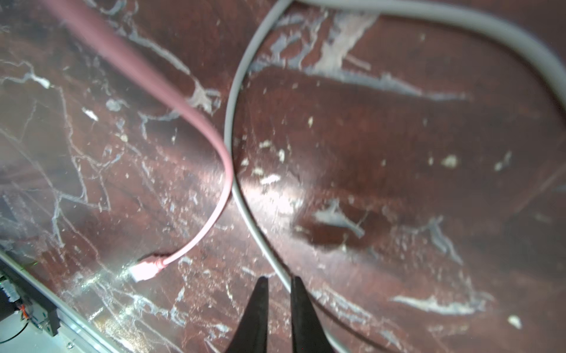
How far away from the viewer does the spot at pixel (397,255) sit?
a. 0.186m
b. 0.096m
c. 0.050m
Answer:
b.
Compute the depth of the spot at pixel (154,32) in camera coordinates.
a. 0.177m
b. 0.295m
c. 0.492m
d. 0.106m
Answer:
d.
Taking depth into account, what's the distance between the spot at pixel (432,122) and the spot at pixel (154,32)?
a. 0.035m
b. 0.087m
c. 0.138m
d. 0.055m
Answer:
c.
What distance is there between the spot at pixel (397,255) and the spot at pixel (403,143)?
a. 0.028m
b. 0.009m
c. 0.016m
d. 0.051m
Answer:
d.
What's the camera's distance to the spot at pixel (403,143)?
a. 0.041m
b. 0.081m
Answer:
b.
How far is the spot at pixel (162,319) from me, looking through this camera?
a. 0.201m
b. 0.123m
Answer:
a.
